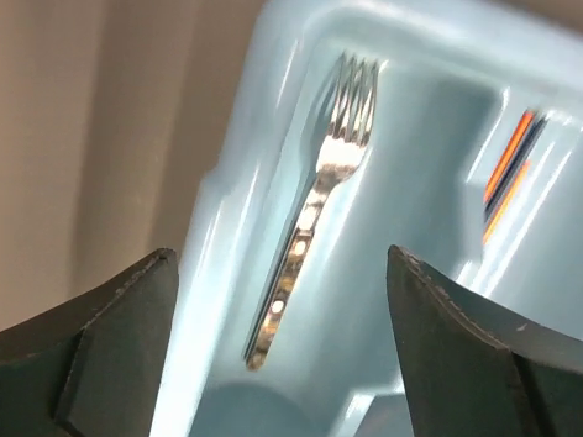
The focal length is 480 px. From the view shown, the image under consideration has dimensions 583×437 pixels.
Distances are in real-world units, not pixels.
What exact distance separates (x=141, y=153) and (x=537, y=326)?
20.7cm

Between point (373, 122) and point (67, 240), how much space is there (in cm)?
17.9

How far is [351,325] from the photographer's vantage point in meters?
0.302

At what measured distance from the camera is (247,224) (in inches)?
6.97

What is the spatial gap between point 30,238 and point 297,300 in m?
0.162

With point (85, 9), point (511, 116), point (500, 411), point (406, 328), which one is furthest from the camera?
point (511, 116)

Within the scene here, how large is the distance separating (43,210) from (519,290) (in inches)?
11.73

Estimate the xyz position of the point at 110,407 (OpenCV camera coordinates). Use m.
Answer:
(-0.036, 0.037, 0.095)

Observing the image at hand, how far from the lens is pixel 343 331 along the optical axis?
30.6cm

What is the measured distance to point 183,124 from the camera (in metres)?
0.244

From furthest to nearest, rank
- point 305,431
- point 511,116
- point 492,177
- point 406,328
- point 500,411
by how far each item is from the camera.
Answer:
point 305,431 → point 492,177 → point 511,116 → point 406,328 → point 500,411

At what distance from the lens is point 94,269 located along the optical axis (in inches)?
10.85

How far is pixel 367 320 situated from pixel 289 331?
57mm

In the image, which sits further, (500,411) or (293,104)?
(293,104)

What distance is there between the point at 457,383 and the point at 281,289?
0.213 metres

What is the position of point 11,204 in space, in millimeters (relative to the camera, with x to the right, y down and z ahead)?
(-145, -7, 243)

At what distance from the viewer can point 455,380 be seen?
9.3 centimetres

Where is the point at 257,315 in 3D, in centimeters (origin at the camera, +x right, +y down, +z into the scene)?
(-2.2, 6.2, 31.2)

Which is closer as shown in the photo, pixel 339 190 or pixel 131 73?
pixel 131 73

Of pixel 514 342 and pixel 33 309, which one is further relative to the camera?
pixel 33 309

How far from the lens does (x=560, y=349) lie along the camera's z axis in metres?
0.074

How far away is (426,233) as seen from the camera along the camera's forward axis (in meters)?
0.261

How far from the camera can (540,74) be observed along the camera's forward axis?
0.184 metres
